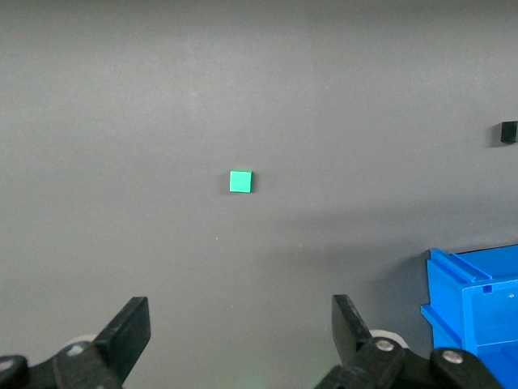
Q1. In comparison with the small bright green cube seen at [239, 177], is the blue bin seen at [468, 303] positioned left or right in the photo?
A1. right

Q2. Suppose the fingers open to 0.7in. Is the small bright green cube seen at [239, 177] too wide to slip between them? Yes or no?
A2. yes

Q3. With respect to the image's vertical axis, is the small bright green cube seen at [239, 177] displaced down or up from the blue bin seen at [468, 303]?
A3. up

